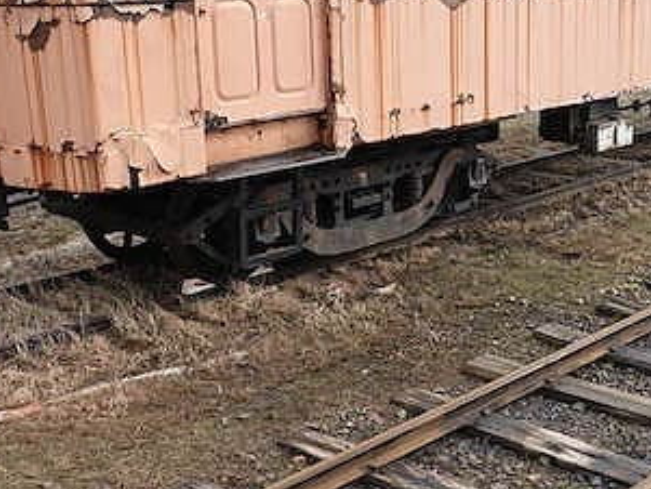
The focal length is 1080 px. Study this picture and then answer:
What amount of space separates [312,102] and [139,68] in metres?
1.30

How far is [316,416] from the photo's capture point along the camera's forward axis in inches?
216

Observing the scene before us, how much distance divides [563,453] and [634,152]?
7.80 meters

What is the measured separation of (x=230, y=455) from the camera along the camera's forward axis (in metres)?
5.11

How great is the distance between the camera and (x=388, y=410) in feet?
18.0

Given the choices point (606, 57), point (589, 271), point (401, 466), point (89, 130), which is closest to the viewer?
point (401, 466)

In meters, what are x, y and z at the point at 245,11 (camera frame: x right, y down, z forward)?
(-0.47, -1.38, 6.49)

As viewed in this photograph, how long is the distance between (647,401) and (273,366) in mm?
2132

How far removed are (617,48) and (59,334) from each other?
5368mm

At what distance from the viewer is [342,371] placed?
241 inches

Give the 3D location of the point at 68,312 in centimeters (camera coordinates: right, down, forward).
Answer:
(-165, 44, 716)

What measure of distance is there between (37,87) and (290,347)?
6.71ft

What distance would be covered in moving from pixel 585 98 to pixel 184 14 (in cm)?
414

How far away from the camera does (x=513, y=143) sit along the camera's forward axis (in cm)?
1283

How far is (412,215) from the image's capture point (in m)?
8.41

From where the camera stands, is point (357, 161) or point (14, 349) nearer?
point (14, 349)

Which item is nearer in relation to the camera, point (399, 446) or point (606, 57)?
point (399, 446)

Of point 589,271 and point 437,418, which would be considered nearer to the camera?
point 437,418

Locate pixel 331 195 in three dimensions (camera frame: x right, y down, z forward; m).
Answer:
(0.06, -0.36, 7.99)

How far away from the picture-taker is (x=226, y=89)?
6.50 metres

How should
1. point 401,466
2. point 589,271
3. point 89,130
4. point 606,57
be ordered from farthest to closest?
point 606,57
point 589,271
point 89,130
point 401,466

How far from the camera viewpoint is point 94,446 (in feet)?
17.4

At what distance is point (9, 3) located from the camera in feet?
20.1
